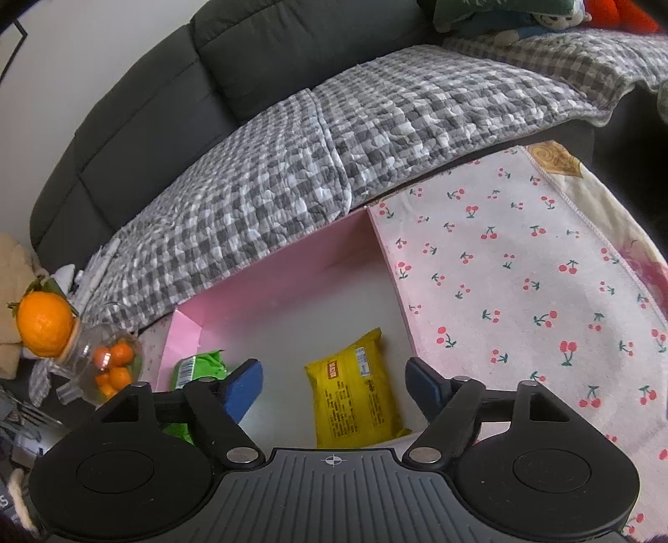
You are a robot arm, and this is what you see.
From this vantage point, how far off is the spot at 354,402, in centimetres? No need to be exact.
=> 19
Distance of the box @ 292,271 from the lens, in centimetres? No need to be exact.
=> 31
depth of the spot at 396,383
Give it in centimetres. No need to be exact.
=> 20
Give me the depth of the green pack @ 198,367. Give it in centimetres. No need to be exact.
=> 26
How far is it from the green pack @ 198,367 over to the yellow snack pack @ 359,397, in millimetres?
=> 154
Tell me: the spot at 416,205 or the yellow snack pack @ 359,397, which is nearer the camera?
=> yellow snack pack @ 359,397
